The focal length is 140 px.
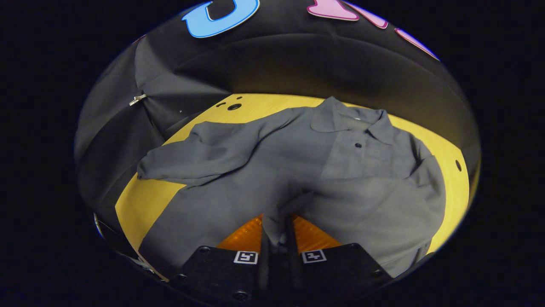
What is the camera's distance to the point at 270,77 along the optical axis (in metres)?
0.37

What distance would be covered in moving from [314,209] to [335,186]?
48mm

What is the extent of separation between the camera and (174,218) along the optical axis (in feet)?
0.55

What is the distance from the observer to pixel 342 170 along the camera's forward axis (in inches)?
7.83

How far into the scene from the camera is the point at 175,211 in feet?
0.59

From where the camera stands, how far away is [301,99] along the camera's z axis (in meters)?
0.39

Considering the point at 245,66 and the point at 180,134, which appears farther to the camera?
the point at 180,134

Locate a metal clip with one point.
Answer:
[137, 99]

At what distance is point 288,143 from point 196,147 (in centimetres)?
20.3

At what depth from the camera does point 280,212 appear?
0.16m

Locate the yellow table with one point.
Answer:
(149, 200)

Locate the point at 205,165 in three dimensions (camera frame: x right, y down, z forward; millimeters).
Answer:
(-128, 17, 232)

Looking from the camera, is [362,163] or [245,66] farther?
[245,66]

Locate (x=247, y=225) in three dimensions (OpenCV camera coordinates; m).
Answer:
(-0.025, 0.074, 0.115)

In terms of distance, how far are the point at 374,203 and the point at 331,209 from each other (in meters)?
0.07

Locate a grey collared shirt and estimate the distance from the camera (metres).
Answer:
(340, 157), 0.220 metres

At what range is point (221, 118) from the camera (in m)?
0.41

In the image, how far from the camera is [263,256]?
65 millimetres

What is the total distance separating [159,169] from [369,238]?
43.2 centimetres

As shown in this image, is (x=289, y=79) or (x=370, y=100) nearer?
(x=370, y=100)
